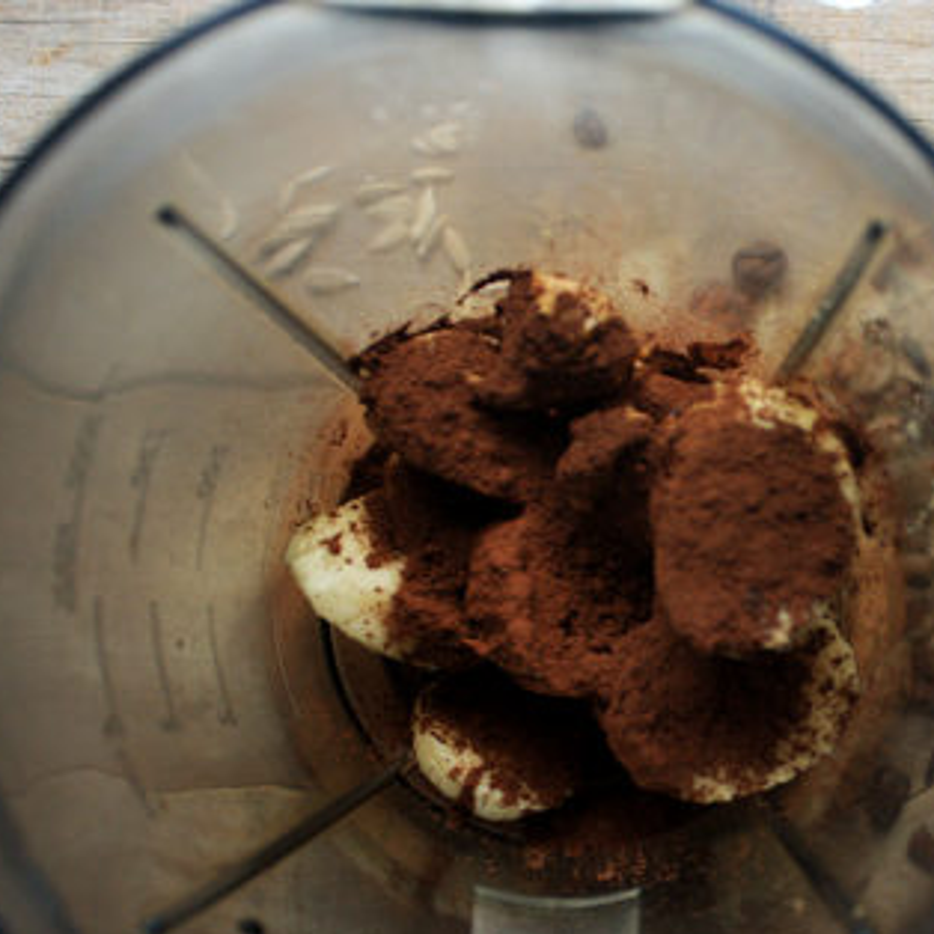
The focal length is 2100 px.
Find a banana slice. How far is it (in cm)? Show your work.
Pixel: (727, 712)
Edges: (602, 724), (855, 700)
Size in the image = sqrt((855 - 602)**2 + (724 - 700)**2) = 254 px
Actual size ~ 4.2 cm
Distance = focal length * actual size / size in the image = 2100 * 4.2 / 254 = 34.7 cm
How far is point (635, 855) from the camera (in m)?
0.373
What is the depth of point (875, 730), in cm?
36.6
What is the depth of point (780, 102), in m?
0.346
